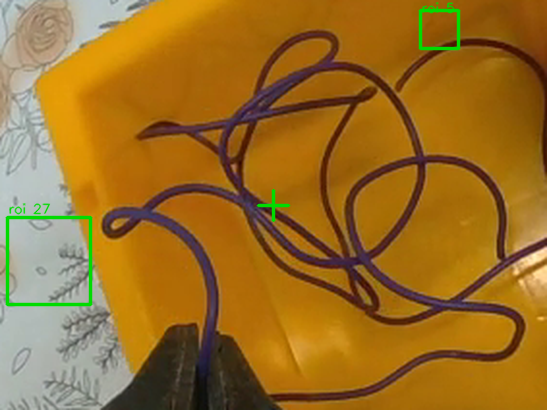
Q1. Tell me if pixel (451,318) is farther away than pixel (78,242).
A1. No

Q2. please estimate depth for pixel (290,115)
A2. Roughly 239 mm

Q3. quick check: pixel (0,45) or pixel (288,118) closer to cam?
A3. Pixel (288,118)

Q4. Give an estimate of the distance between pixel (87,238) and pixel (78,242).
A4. Roughly 98 mm

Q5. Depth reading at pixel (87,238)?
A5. Roughly 172 mm

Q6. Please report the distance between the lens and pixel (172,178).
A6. Roughly 203 mm

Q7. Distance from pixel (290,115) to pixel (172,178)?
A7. Roughly 53 mm

